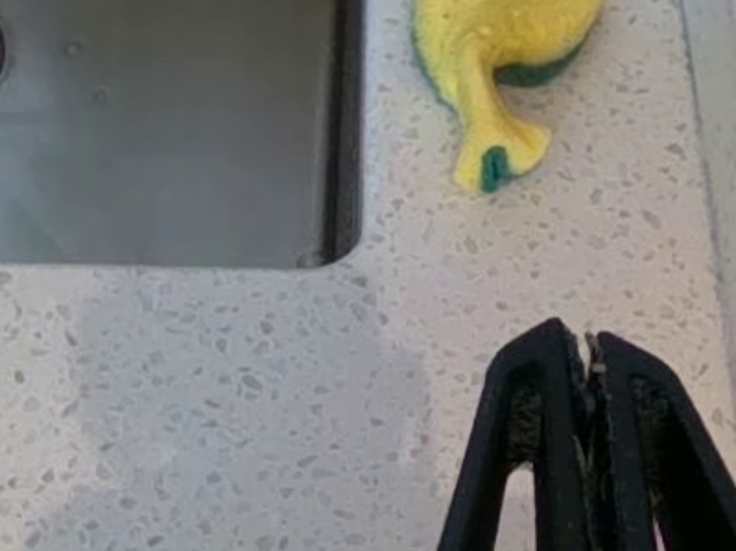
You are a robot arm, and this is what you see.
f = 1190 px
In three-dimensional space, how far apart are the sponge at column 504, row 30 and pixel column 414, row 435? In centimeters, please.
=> About 12.4 cm
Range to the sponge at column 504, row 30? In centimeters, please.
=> About 34.5 cm
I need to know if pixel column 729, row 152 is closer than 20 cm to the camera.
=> No
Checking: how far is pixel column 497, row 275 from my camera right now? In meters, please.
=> About 0.322 m
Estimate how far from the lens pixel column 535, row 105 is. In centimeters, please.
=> About 35.7 cm
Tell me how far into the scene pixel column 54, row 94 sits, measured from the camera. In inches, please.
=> About 25.2 in
